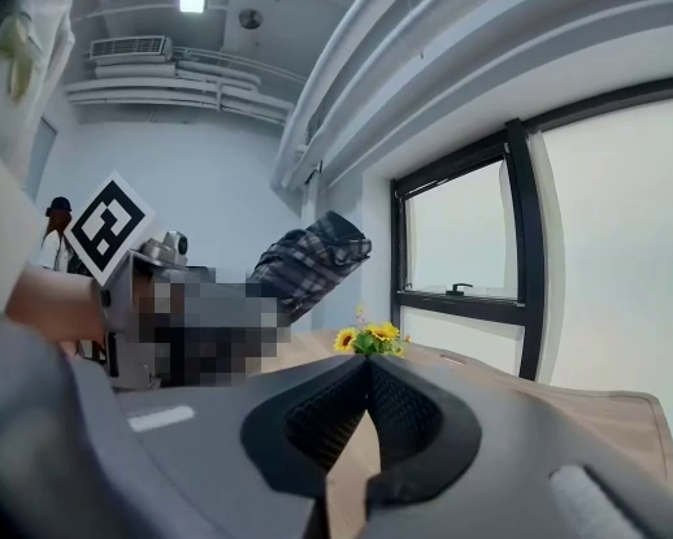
Q1. In this picture, how far from the camera is the umbrella at (313, 252) in m?
A1. 0.17

Q2. Depth reading at pixel (347, 286) in m?
A2. 1.43

Q3. camera-to-pixel (242, 138) minus camera-to-pixel (476, 92) in m?
A3. 1.36

Q4. Say the depth of pixel (355, 246). Measure in m.
A4. 0.18

Q5. camera to pixel (347, 196) distance pls
Measure in m.
A5. 1.47

Q6. Now find how far pixel (195, 253) is from pixel (347, 196). Measure in m.
A6. 1.50

